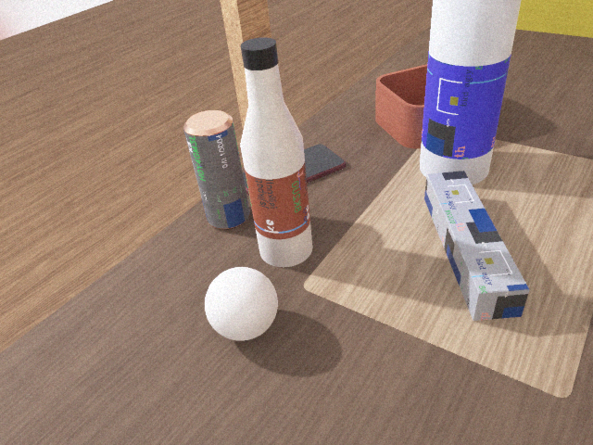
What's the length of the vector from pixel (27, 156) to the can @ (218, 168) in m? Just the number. 2.479
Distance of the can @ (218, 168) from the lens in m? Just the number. 0.534
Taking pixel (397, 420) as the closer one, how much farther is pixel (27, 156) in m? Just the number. 2.214
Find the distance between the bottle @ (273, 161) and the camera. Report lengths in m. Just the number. 0.450
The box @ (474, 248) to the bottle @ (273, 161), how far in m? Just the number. 0.210
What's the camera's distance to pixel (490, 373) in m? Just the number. 0.414
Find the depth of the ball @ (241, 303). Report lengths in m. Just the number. 0.421
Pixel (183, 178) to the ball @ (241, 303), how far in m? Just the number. 1.958
